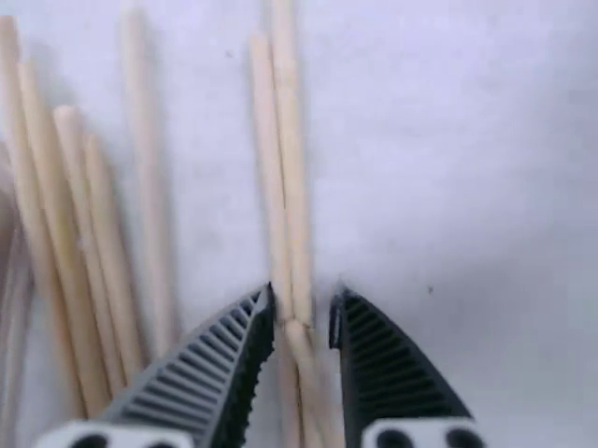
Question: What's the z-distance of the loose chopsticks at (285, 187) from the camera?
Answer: The depth is 12.8 centimetres.

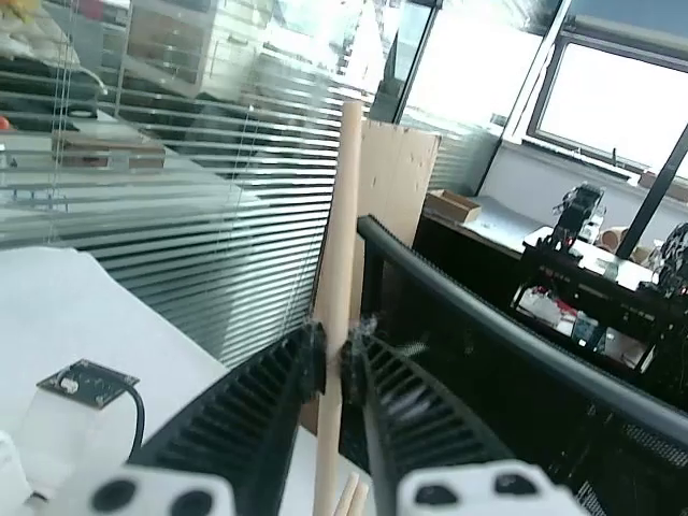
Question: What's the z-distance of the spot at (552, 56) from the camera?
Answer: The depth is 225.6 centimetres.

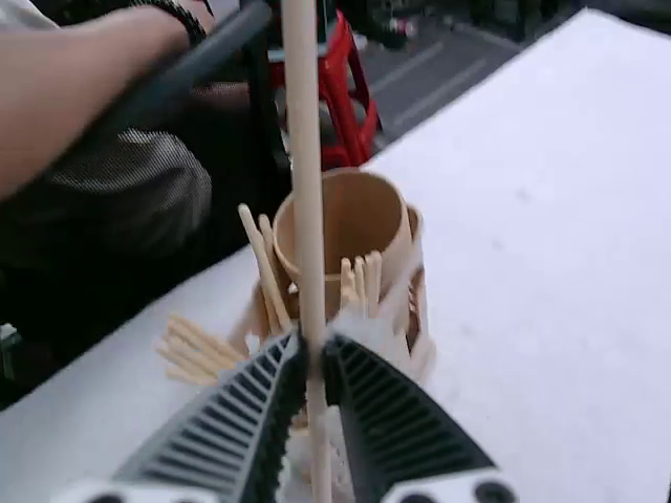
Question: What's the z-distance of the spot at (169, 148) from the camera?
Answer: The depth is 51.7 centimetres.

